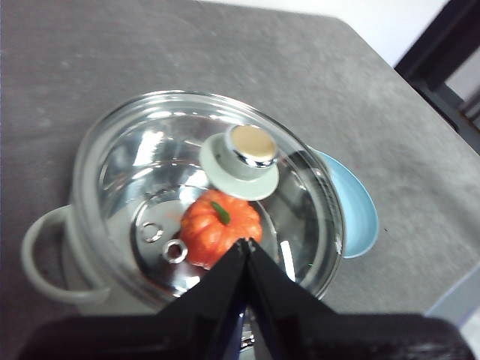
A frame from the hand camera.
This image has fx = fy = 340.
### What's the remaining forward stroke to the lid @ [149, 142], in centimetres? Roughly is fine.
about 22 cm

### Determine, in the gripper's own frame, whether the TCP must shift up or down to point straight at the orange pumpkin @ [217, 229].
down

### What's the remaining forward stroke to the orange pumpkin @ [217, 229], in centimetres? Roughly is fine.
about 17 cm

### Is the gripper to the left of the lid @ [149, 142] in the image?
nope

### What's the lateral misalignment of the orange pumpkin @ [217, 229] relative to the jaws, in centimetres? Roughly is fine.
left by 3 cm

